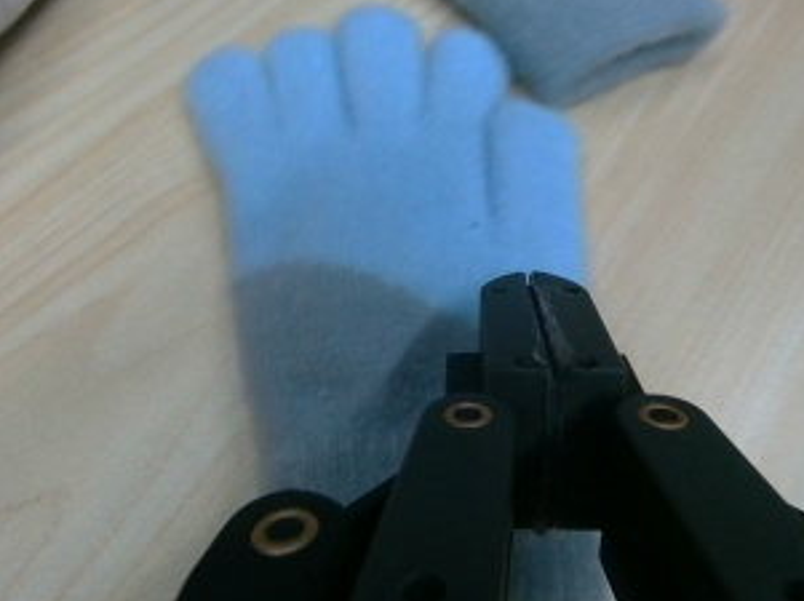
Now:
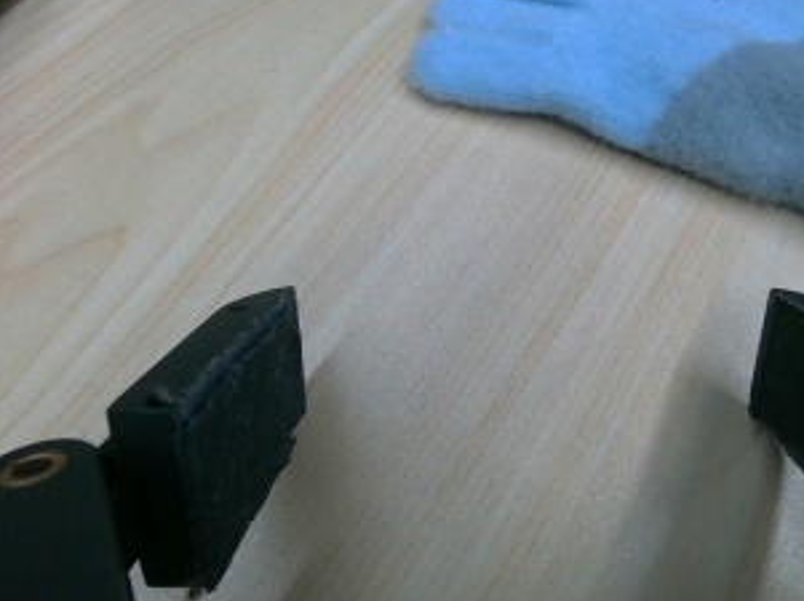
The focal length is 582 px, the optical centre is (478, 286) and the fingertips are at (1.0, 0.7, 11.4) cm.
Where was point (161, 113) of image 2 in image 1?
[125, 316]
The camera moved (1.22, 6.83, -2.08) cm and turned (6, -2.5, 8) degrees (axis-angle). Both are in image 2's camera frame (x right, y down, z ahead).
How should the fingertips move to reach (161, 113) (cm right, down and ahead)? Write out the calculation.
Same point in image 1: (125, 316)
Lens distortion: small
Corrected for the turn = (125, 316) rotated by (-6, 2.5, -8) degrees = (165, 423)
Parallax in y = 423 − 113 = 310 px
Pixels from centre = 423 − 286 = 137 px
Depth = (focal length × move down − pixels from centre × move ahead) / parallax = (582 × 6.83 − 137 × (-2.08)) / 310 = (3975.06 − (-284.96)) / 310 = 4260.02 / 310 = 13.7 cm
Right of the camera = (x − centre x) × depth / focal length = (161 − 478) × 13.7 / 582 = -7.5 cm
Down from the camera = (y − centre y) × depth / focal length = (113 − 286) × 13.7 / 582 = -4.1 cm
From the fingertips = (right, down, depth) − fingertips = (-7.5, -4.1, 13.7) − (1.0, 0.7, 11.4) = (-8.5, -4.8, 2.3) cm
Between the fingers? no
